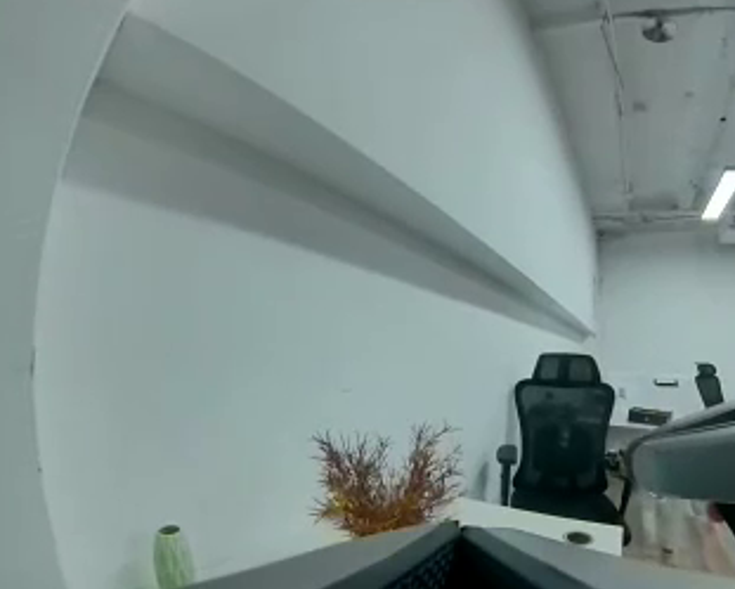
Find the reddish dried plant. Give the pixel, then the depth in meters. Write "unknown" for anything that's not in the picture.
x=379, y=481, 0.445 m
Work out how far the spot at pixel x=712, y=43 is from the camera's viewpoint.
The depth is 1.438 m.
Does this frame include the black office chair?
Yes.
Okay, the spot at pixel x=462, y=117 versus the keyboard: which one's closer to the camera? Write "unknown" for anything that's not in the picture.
unknown
